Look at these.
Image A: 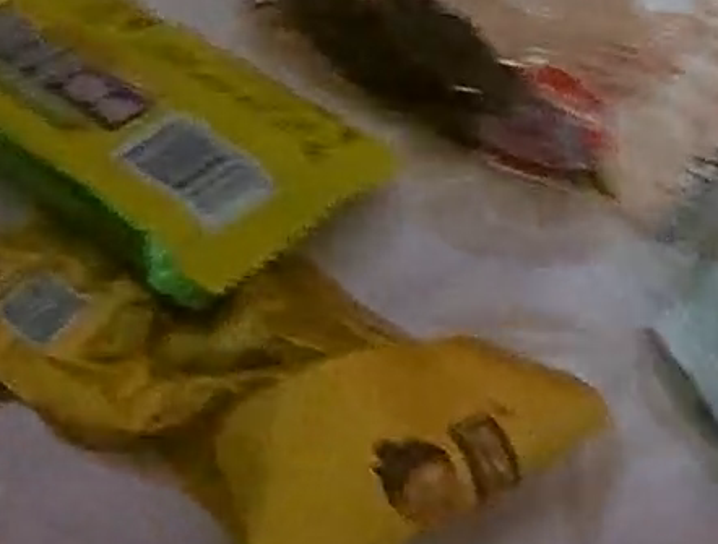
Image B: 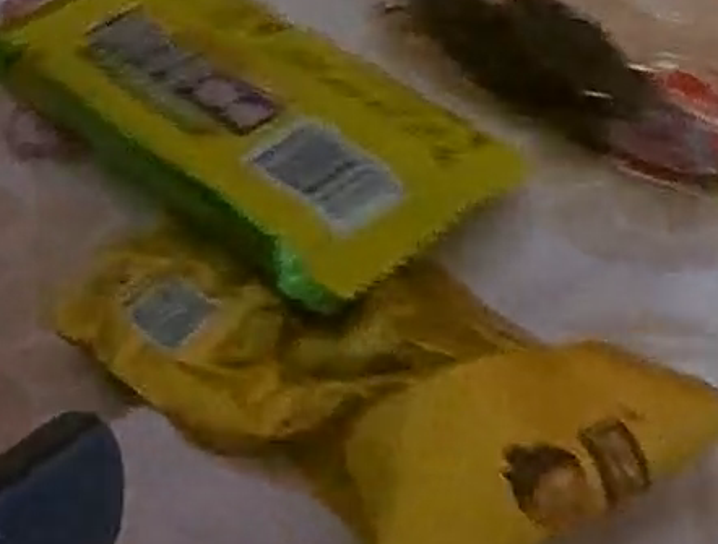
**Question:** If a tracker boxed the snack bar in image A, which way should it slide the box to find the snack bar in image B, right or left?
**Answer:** Right

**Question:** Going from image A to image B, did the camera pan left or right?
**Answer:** Left

